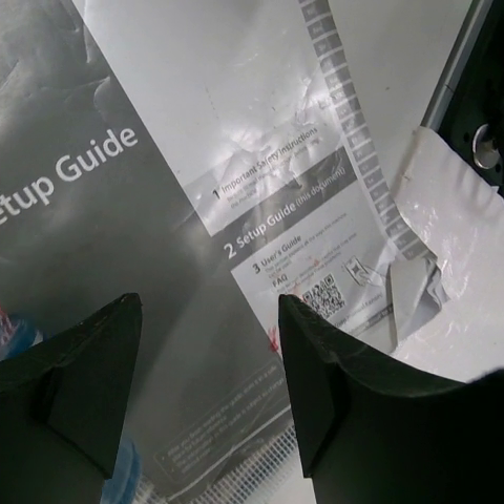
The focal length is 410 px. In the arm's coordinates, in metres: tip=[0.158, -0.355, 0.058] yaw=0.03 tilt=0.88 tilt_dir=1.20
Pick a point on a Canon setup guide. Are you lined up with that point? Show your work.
Canon setup guide: at (51, 189)
Going straight down, the gripper lands at: (177, 288)
Gap right in the image ~ -0.049 m
Gap up in the image ~ 0.042 m
Image right, in the arm's axes = (cos(yaw), sin(yaw)) = (cos(0.03), sin(0.03)) = (1.000, 0.030)
Image up, in the arm's axes = (-sin(yaw), cos(yaw)) = (-0.030, 1.000)
Move = gap right * image right + gap up * image up = -0.049 * (1.000, 0.030) + 0.042 * (-0.030, 1.000) = (-0.050, 0.041) m
Target = tip + move = (0.158, -0.355) + (-0.050, 0.041) = (0.108, -0.314) m
Length of the move = sqrt((-0.050)**2 + 0.041**2) = 0.065 m
Lined up (within 0.02 m)? 0.065 >= 0.02, so no
